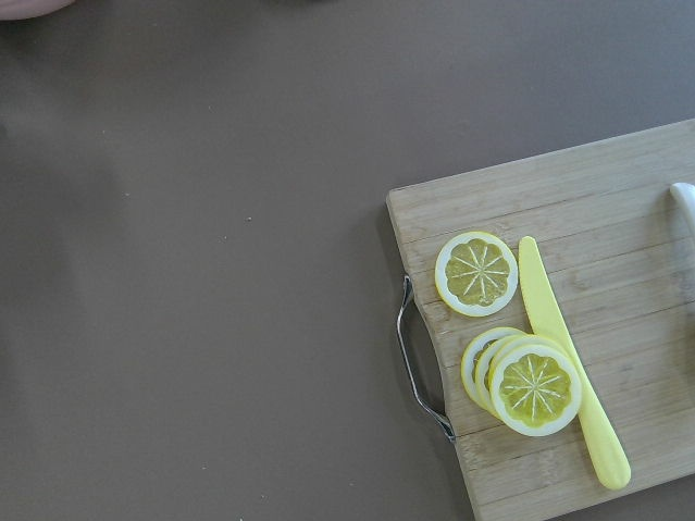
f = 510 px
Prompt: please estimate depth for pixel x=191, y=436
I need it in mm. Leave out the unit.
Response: 337

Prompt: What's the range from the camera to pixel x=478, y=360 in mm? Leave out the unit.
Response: 332

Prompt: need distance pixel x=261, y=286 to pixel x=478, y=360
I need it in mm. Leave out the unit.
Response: 156

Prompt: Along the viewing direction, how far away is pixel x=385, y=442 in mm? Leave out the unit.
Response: 341

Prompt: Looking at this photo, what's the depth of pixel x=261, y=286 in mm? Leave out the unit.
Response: 358

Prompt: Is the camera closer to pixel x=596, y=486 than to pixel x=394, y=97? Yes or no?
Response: yes

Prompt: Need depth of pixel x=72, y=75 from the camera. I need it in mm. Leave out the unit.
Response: 382

